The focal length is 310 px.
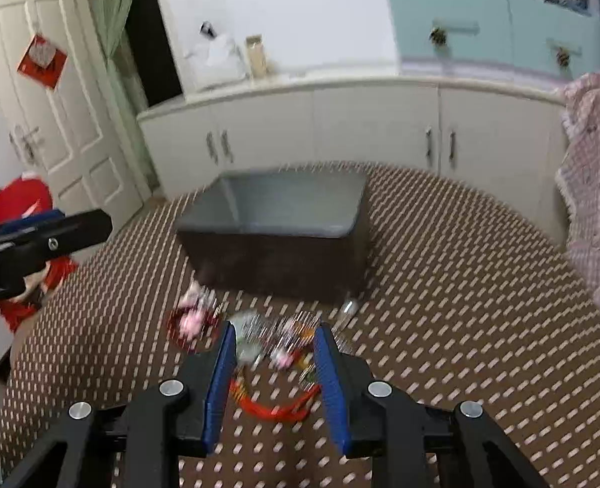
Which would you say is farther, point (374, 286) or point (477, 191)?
point (477, 191)

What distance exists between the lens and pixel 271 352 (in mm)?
200

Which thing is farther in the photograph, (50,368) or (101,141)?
(101,141)

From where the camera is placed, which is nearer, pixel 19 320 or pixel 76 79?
pixel 19 320

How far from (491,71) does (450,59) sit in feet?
0.432

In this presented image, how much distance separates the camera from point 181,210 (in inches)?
15.79

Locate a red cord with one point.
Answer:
[277, 412]

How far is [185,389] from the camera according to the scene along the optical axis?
69 millimetres

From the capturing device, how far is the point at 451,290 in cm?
22.0

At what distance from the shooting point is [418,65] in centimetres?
76.9

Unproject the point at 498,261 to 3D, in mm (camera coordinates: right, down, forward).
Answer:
(176, 13, 232)

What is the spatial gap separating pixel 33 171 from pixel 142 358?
174.3cm

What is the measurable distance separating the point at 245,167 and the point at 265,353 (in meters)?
0.975

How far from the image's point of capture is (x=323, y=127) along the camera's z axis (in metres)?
0.901

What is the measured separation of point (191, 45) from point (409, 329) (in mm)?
1653

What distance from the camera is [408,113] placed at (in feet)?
2.572

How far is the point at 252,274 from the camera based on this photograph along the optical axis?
0.757 ft

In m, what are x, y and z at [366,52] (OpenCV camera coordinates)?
(0.291, -0.789, 1.086)
